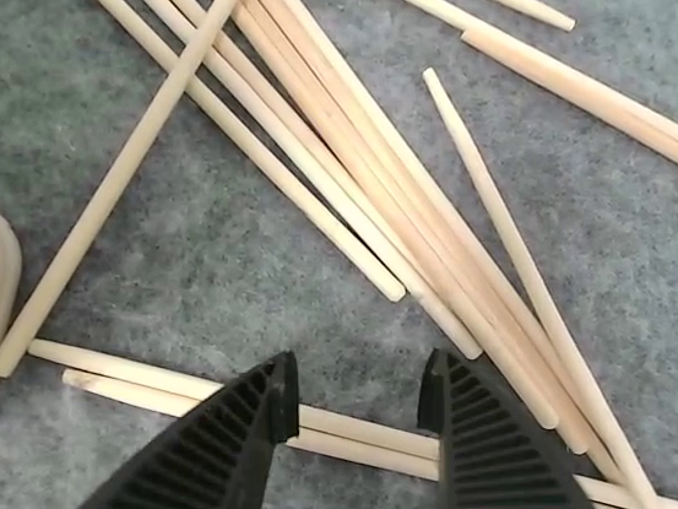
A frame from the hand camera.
The point at (430, 375) is how far from the camera? A rough figure will do. 120 mm
Give me the depth of the point at (482, 172). A rough figure will do. 181 mm
What distance is the point at (546, 286) from the camera at? A rough figure will do. 176 mm
How far does the camera sit from the point at (396, 499)? A rough figure will do. 152 mm
Which is the far one, the point at (369, 350) or the point at (662, 162)? the point at (662, 162)
The point at (362, 222) closer than 200 mm to the lens? yes
